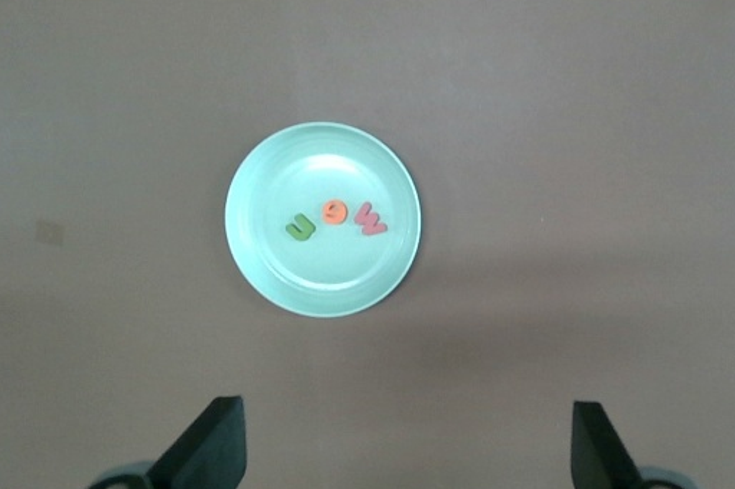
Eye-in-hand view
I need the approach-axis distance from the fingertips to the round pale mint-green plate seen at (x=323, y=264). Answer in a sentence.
Ignoring sideways offset, the round pale mint-green plate seen at (x=323, y=264) is ahead of the fingertips along the tool axis by 42.0 cm.
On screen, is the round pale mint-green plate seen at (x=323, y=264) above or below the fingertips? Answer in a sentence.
In the image, the round pale mint-green plate seen at (x=323, y=264) is above the fingertips.
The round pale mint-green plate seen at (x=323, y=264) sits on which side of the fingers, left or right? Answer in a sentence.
Measured against the claw, the round pale mint-green plate seen at (x=323, y=264) lies left.
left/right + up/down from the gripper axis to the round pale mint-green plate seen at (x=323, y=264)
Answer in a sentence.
In the tool frame, pointing the fingers straight at the round pale mint-green plate seen at (x=323, y=264) calls for a shift of 11.8 cm to the left and 4.6 cm down.
